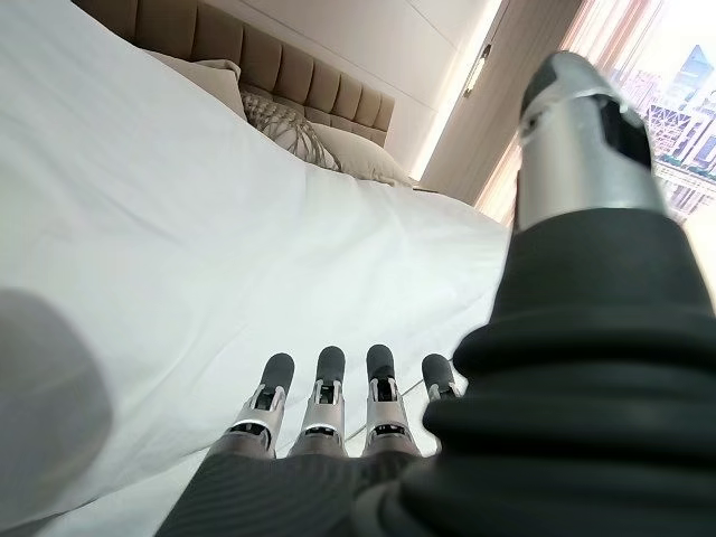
I'd like to know which is nearer the camera: the spot at (x=188, y=49) or the spot at (x=443, y=55).
The spot at (x=188, y=49).

Which is at a greater distance from the camera, the spot at (x=324, y=47) or the spot at (x=410, y=96)?
The spot at (x=410, y=96).

How far away does the spot at (x=407, y=52) sit from the point where this was shot? Round it.
2.1 meters.

Is the spot at (x=279, y=74) located more distant from the camera compared to the spot at (x=125, y=404)? Answer yes or no.
Yes.

How far is the spot at (x=188, y=49) located from the spot at (x=410, y=96)? Round it.
1.6 meters.

